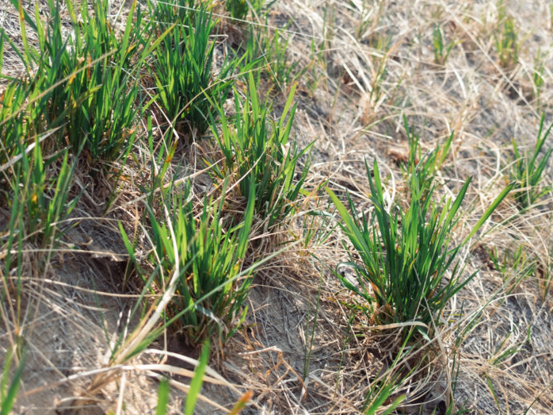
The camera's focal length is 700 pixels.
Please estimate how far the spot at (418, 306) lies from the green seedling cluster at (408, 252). 7.6cm
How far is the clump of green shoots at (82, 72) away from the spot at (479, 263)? 73.5cm
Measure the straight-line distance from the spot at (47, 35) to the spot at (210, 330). 38.2cm
